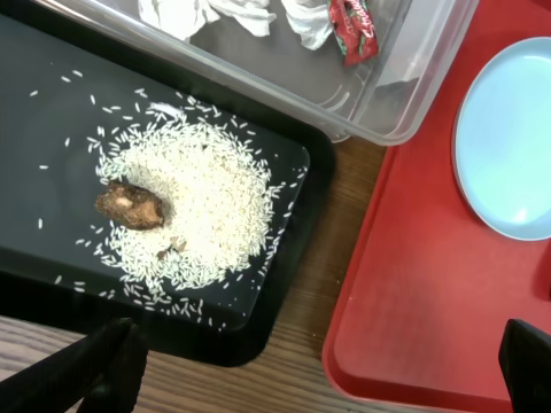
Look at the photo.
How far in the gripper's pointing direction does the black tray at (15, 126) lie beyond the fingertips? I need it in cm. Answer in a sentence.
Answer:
Looking down the gripper's axis, the fingertips are behind the black tray at (15, 126) by 17.5 cm.
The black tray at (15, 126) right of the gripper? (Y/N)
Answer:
N.
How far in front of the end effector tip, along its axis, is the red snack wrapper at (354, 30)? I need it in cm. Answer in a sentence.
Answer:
The approach depth from the fingertips to the red snack wrapper at (354, 30) is about 22.3 cm.
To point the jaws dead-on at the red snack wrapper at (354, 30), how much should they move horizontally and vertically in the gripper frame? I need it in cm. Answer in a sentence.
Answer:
To line the gripper up with the red snack wrapper at (354, 30) in its own frame, it should move 2.2 cm right and 6.9 cm up.
